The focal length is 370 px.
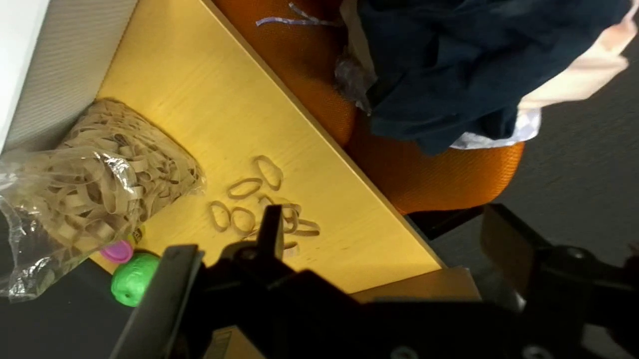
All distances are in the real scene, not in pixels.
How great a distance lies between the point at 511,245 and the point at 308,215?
0.40 m

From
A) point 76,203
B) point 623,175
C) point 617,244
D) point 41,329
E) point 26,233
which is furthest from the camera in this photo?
point 617,244

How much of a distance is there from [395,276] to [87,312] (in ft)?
1.72

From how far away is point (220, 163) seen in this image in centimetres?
50.5

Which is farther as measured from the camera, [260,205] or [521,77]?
[260,205]

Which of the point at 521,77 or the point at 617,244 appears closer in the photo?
the point at 521,77

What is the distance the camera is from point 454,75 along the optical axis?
0.34 meters

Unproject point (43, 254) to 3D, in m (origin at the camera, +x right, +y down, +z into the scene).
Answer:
(-0.229, 0.062, 0.305)

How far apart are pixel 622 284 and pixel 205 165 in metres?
0.47

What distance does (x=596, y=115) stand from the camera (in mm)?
1150

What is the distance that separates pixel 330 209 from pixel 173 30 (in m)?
0.30

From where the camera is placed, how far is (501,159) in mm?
506

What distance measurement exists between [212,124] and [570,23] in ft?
1.28

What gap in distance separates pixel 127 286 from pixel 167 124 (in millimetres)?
250

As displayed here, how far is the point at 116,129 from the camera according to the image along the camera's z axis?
41.5 cm

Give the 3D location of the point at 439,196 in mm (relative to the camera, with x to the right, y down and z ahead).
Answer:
(182, 25, 554)

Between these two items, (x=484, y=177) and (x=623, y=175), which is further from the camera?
(x=623, y=175)

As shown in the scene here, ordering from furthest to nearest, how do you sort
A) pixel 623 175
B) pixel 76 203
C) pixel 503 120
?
pixel 623 175
pixel 503 120
pixel 76 203

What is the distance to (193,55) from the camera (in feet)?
1.45

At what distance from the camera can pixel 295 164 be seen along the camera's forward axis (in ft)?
1.61

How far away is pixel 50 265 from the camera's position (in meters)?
0.32

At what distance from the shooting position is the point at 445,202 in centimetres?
55.5

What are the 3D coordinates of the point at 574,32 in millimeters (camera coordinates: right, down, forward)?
(201, -116, 288)
